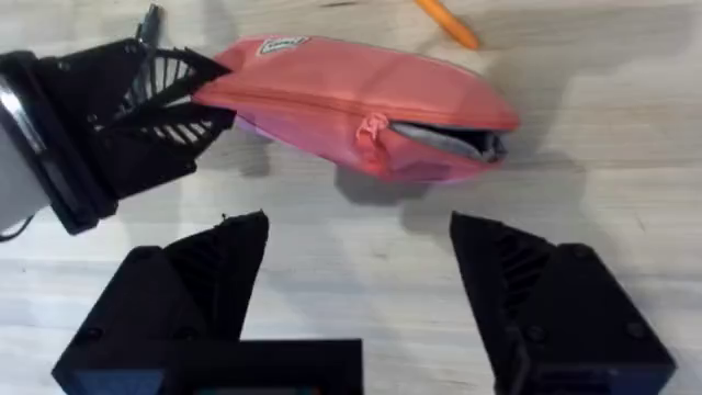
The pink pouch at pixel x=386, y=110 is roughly 9 cm across.
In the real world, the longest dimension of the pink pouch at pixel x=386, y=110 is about 22 cm.
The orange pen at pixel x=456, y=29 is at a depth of 29 cm.
